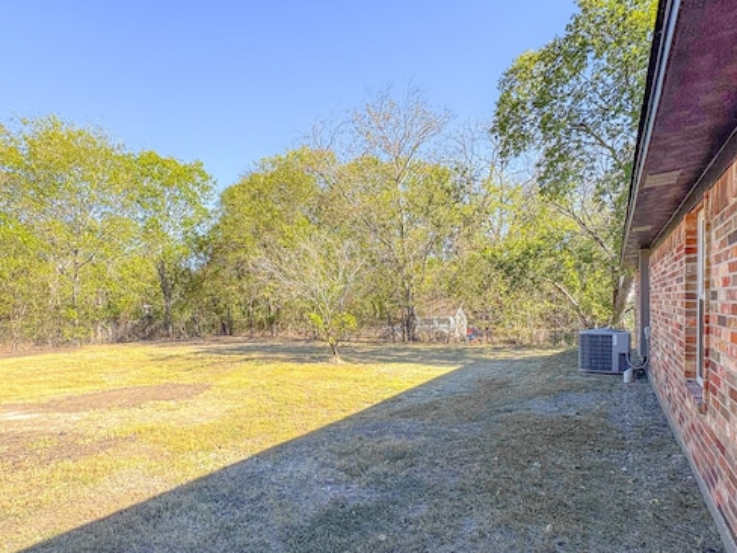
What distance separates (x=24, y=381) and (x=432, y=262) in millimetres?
12001

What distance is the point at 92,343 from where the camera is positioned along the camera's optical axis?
54.2ft

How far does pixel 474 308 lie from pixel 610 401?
10.2 m

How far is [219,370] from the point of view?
31.0 feet

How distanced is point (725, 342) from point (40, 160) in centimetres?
1989

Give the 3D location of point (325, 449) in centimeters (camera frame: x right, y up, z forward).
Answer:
(-42, -166, 415)

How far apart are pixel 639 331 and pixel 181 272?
17863 mm

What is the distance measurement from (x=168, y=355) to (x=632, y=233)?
11.7 meters

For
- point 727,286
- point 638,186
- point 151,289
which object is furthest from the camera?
point 151,289

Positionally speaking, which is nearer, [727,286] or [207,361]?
[727,286]

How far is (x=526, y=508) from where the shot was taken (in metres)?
2.80

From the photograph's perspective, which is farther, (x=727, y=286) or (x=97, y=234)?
(x=97, y=234)

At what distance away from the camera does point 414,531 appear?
2.58 m

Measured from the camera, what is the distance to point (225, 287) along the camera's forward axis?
19.4 m

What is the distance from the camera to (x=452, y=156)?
15.1 meters

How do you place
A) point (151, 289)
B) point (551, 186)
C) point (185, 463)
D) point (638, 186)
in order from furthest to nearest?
point (151, 289), point (551, 186), point (185, 463), point (638, 186)

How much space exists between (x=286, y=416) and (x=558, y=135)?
895 centimetres

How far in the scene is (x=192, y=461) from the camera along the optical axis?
3.85m

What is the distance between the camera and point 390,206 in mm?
15348

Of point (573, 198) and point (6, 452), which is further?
point (573, 198)

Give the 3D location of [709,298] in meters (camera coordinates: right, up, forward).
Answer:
(2.04, -0.14, 2.78)

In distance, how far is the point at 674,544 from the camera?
7.70ft

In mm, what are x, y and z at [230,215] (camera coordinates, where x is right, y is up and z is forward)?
(-6141, 2681, 19155)
